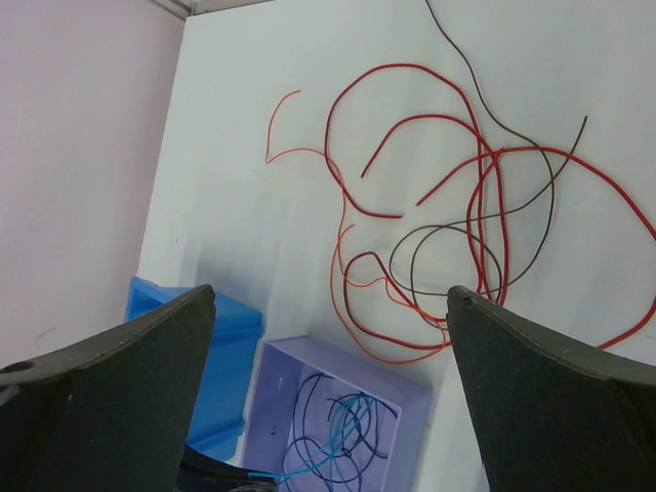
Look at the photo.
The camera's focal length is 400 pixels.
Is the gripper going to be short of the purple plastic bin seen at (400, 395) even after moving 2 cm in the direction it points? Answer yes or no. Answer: Yes.
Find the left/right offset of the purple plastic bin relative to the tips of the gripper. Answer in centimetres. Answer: 6 cm to the right.
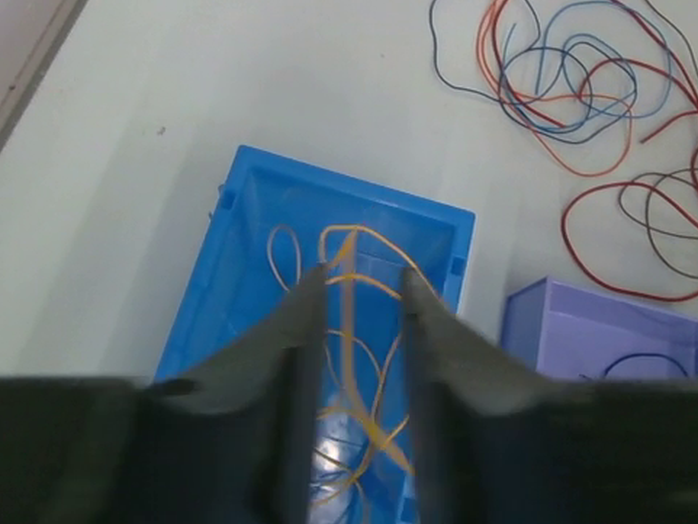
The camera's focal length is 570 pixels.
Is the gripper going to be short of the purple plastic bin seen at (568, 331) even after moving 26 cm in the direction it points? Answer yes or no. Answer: No.
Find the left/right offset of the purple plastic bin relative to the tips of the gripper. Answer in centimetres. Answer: 16 cm to the right.
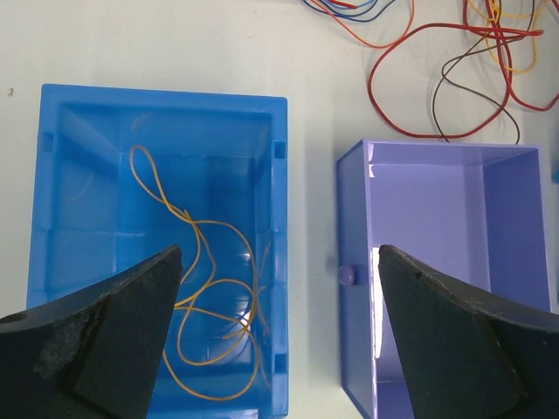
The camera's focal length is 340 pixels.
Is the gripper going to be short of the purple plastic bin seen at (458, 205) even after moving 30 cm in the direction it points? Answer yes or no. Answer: No.
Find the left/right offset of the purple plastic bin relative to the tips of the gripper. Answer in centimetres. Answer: 19 cm to the right.
